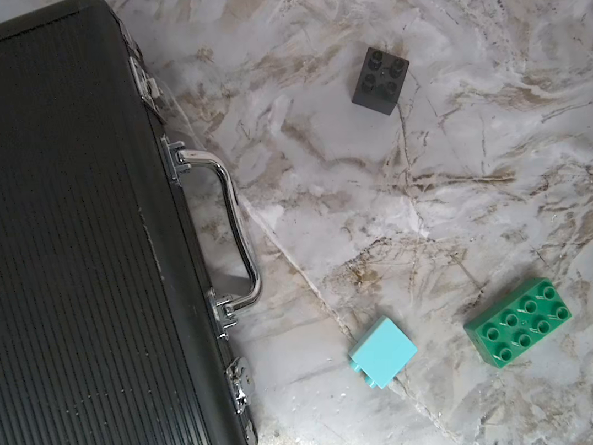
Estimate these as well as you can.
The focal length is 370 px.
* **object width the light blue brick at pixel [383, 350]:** 3.9 centimetres.
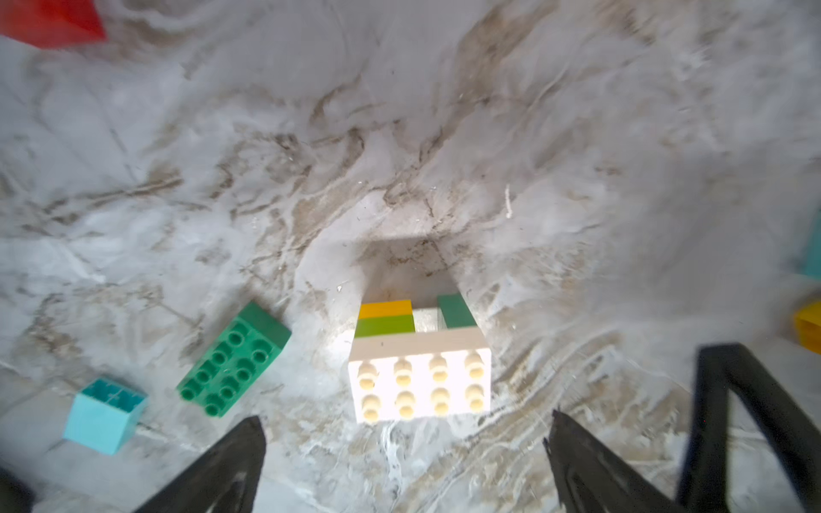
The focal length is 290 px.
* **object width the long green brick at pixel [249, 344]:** 3.1 centimetres.
